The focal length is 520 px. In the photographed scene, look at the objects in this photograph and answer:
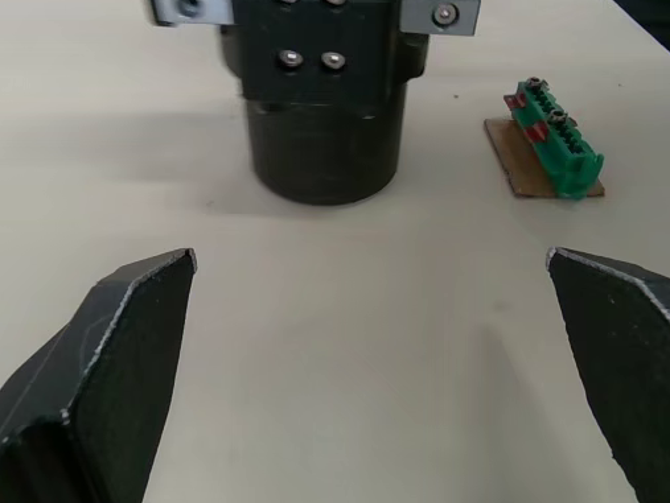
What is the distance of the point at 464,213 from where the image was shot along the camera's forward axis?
154 millimetres

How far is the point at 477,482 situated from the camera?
0.330 ft

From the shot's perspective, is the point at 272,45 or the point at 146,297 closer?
the point at 146,297

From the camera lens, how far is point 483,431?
108 mm

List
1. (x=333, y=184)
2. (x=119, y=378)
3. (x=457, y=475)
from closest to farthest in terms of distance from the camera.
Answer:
(x=119, y=378), (x=457, y=475), (x=333, y=184)

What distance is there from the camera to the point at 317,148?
5.44 inches

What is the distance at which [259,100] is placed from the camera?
4.79 inches

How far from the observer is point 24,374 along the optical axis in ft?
0.202

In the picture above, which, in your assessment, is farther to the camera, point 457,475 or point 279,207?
point 279,207

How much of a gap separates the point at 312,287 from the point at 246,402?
35 millimetres

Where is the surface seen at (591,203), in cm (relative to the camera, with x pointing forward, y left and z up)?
(15.7, -7.8, 1.4)

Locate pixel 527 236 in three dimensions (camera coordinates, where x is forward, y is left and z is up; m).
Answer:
(0.147, -0.054, 0.004)

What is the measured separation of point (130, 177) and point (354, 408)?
10.4 cm

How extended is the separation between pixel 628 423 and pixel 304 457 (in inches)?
2.28

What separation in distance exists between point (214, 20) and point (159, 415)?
0.088 metres

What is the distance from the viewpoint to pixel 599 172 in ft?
0.496

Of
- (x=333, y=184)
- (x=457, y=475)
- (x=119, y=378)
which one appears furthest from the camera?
(x=333, y=184)

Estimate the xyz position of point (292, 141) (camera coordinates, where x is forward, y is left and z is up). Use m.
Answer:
(0.138, 0.011, 0.029)

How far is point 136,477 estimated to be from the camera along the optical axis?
71mm

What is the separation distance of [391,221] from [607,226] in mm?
62

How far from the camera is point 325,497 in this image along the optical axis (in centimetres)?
9.9

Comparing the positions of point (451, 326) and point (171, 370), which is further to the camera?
point (451, 326)
